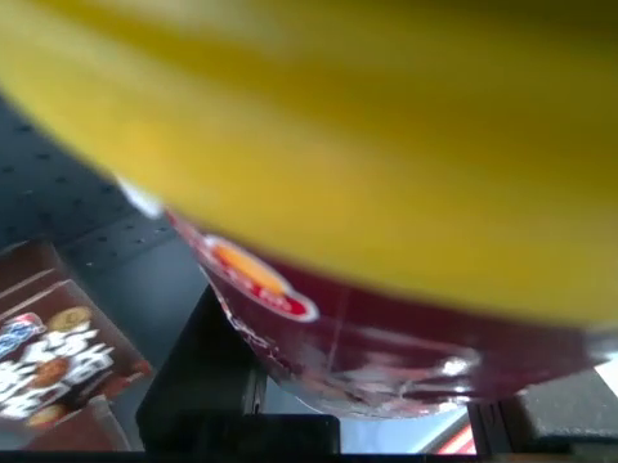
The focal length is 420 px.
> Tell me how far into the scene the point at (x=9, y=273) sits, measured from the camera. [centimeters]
23.4 centimeters.
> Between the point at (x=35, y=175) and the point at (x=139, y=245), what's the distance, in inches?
4.5 inches.
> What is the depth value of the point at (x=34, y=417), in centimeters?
26.5 centimeters.
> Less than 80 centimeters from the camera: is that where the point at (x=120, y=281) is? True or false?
True.
